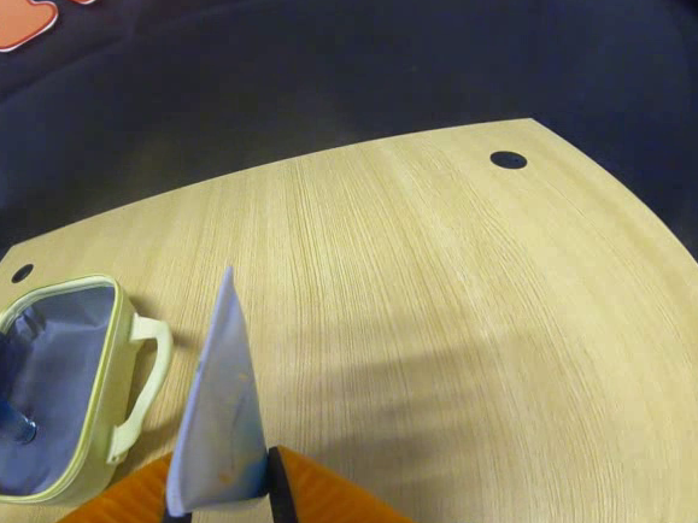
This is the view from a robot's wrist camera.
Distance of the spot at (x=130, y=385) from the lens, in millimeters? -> 294 mm
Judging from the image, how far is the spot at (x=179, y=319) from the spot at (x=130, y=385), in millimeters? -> 109 mm
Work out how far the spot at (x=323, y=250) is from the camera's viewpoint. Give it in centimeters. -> 43.9 cm
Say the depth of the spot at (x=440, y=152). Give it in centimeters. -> 56.0 cm
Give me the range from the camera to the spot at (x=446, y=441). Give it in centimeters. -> 25.6 cm
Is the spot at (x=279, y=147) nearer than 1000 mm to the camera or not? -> Yes
